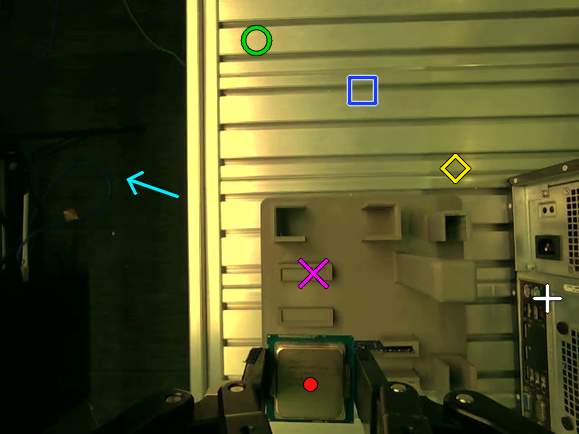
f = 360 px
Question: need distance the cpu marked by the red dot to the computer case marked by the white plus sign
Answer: Estimated: 11.7 in.

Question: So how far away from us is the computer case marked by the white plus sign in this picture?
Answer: Depth: 12.9 in.

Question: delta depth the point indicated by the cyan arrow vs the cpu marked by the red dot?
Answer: Roughly 44.4 in.

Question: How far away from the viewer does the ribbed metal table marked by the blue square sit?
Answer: I'd say 15.8 in.

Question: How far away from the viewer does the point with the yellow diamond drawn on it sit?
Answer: 15.5 in from the camera.

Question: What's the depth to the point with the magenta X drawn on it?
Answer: I'd estimate 14.8 in.

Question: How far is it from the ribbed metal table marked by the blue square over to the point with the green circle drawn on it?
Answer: roughly 5.3 in

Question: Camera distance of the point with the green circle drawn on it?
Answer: Around 16.0 in.

